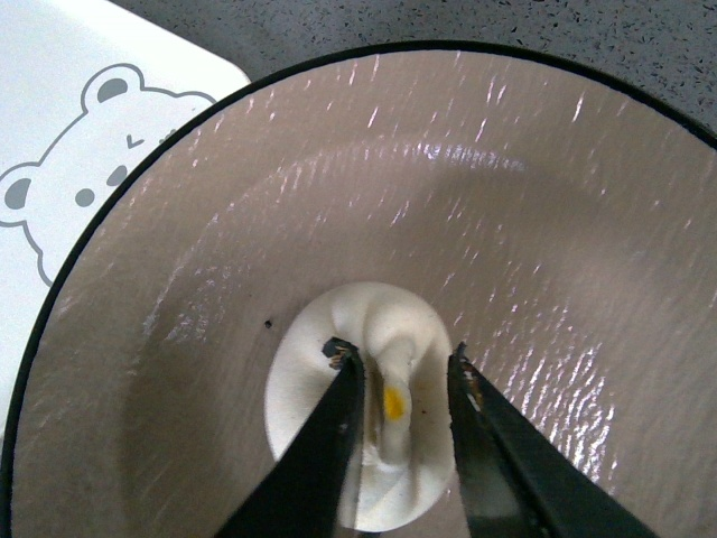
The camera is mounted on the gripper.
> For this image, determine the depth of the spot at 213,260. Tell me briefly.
The estimated depth of the spot at 213,260 from the camera is 15.0 cm.
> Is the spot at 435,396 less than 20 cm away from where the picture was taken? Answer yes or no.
yes
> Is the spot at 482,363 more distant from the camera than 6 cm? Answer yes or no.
yes
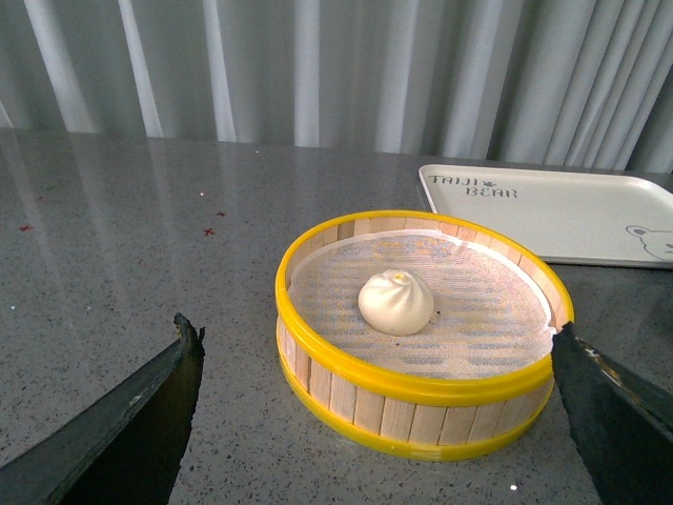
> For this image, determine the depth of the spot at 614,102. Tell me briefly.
The estimated depth of the spot at 614,102 from the camera is 67.7 cm.
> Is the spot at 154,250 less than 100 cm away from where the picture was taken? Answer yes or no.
yes
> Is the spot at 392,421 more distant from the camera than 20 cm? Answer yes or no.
yes
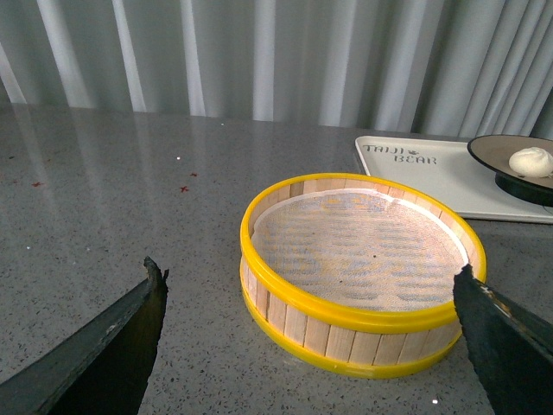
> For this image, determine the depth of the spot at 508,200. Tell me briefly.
The estimated depth of the spot at 508,200 from the camera is 51.8 cm.
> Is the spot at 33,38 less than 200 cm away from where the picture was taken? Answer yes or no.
yes
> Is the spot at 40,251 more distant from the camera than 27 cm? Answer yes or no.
yes
